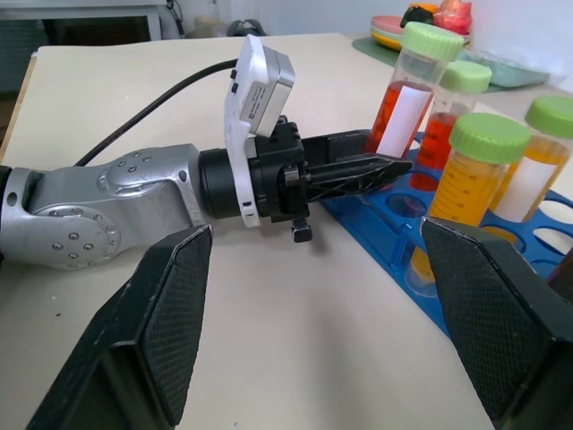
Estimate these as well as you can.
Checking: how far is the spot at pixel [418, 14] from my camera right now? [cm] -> 68.3 centimeters
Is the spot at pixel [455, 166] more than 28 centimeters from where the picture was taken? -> no
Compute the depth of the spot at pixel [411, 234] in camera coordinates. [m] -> 0.220 meters
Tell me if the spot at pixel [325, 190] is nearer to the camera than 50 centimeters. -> yes
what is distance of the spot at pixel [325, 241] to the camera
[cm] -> 27.1 centimeters
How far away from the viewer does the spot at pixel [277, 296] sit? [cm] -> 22.9 centimeters
